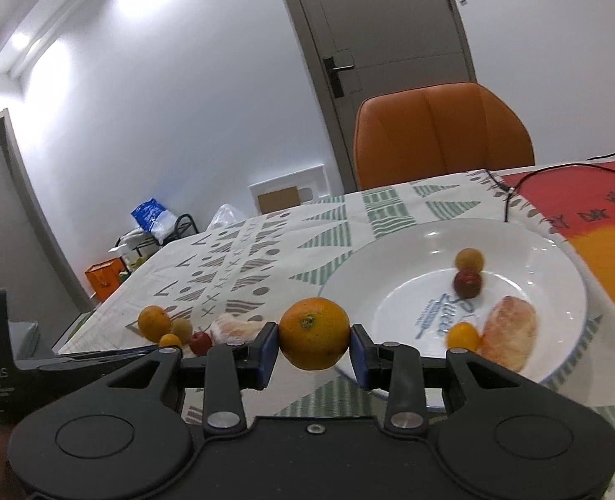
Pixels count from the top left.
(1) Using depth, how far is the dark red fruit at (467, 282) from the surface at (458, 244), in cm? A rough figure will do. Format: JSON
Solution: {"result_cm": 5}
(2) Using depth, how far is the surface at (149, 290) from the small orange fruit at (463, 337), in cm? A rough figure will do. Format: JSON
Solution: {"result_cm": 44}
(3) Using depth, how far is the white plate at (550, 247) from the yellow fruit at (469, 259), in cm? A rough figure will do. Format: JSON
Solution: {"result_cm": 7}
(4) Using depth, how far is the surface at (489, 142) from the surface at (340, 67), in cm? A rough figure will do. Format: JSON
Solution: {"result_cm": 105}
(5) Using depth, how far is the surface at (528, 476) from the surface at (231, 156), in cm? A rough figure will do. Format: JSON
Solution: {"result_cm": 186}
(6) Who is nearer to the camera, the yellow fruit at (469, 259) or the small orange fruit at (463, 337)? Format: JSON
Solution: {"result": "small orange fruit"}
